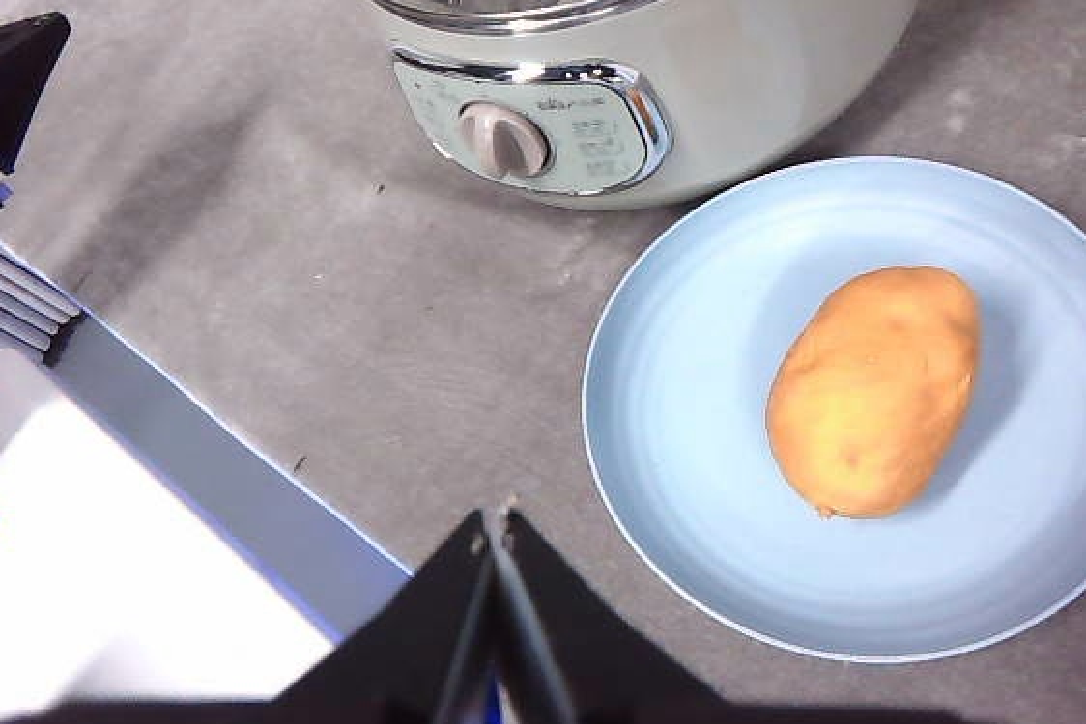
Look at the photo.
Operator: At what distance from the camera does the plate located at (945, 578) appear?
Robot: approx. 30.8 centimeters
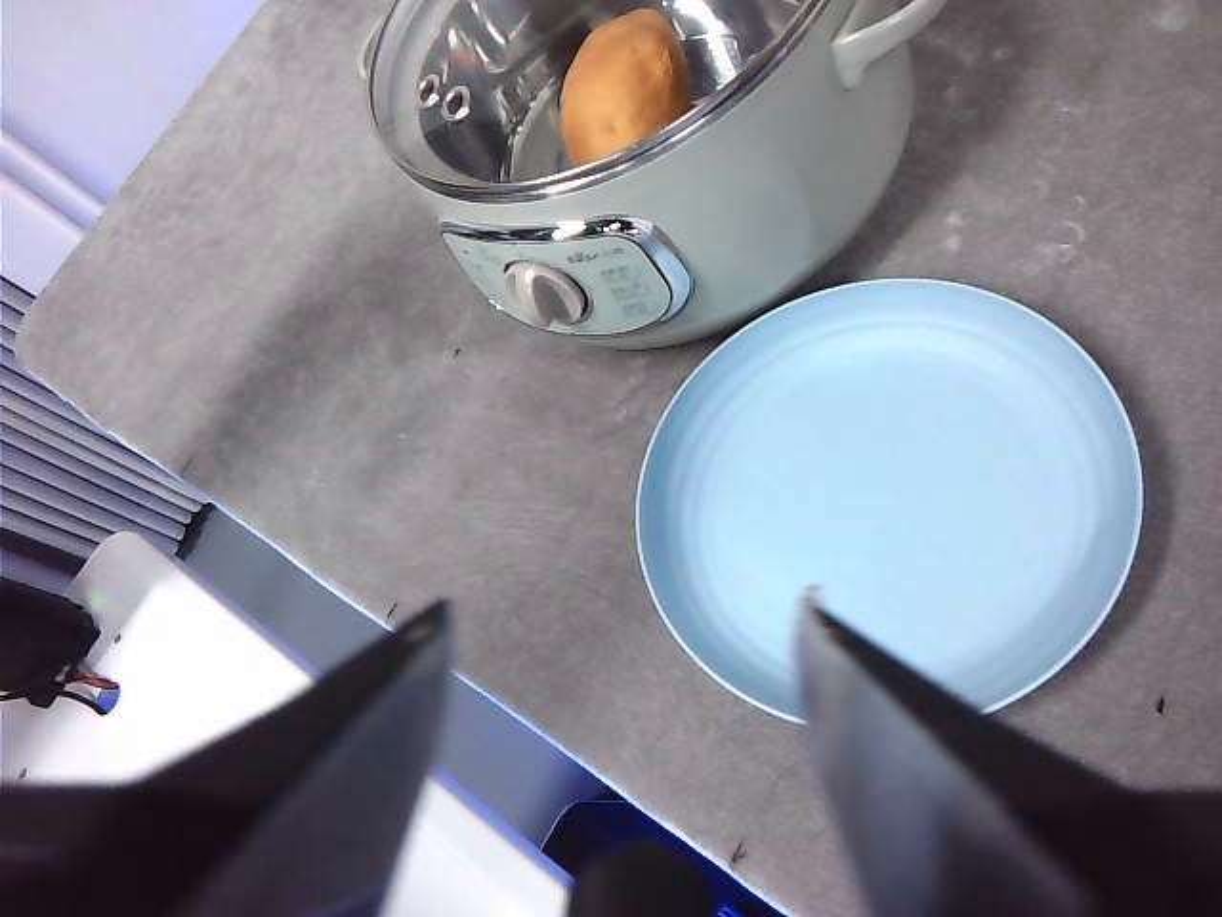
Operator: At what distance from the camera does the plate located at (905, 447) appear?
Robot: approx. 37.5 centimeters
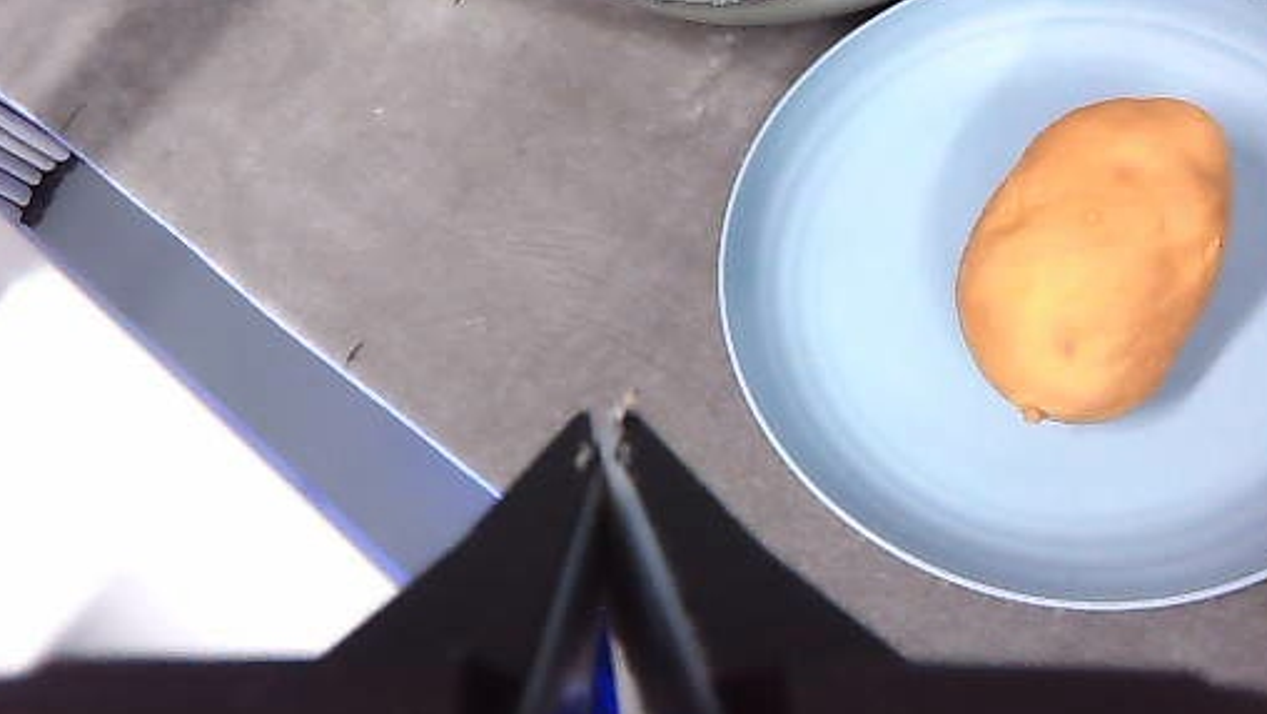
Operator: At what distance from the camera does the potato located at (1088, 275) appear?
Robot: approx. 28.6 centimeters
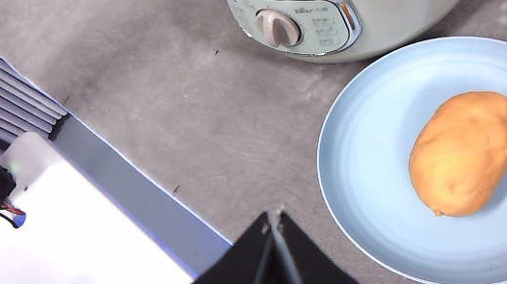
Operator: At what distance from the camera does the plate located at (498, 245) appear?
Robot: approx. 30.8 centimeters
